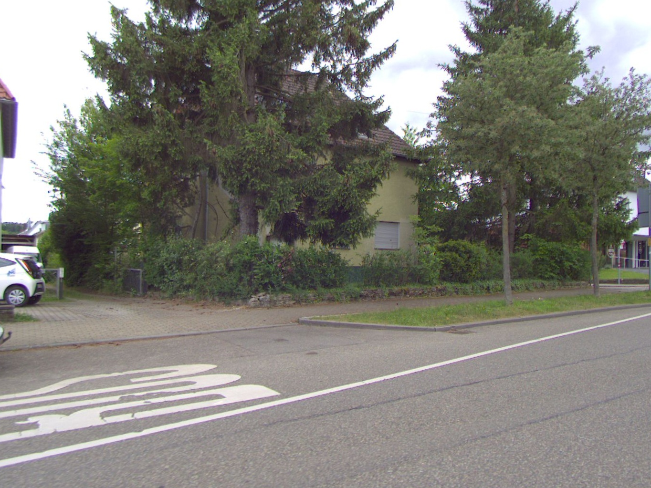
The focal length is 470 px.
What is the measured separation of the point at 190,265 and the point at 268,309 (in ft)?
14.8

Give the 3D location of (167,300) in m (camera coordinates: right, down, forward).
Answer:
(-4.83, 1.66, 13.95)

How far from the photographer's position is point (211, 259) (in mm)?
13794

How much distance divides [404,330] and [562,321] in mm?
3647

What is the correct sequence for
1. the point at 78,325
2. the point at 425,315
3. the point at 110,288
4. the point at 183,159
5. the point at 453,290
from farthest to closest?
the point at 110,288 → the point at 453,290 → the point at 183,159 → the point at 425,315 → the point at 78,325

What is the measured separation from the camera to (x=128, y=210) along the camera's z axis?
58.7ft

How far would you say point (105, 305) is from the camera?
40.7ft

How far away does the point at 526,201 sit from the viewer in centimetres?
2472

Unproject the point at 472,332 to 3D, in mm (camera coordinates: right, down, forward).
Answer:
(2814, 1638, 9415)

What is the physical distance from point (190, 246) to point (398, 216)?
48.7ft

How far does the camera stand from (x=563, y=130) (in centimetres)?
1222

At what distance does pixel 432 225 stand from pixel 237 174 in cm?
1007

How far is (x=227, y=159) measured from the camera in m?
12.2

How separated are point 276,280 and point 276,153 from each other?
3316 millimetres

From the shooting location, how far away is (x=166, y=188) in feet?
53.7

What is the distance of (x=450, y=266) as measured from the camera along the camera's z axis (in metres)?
16.8

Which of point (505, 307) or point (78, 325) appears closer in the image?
point (78, 325)

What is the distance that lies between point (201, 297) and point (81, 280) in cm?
1400

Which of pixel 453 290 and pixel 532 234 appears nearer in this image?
pixel 453 290

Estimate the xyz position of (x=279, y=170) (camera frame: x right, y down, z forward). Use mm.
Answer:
(-1376, -2114, 13922)

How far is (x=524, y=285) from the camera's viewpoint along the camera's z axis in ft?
62.6

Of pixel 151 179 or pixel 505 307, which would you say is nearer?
pixel 505 307

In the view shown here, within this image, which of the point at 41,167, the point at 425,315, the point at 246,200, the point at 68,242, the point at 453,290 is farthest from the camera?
the point at 68,242
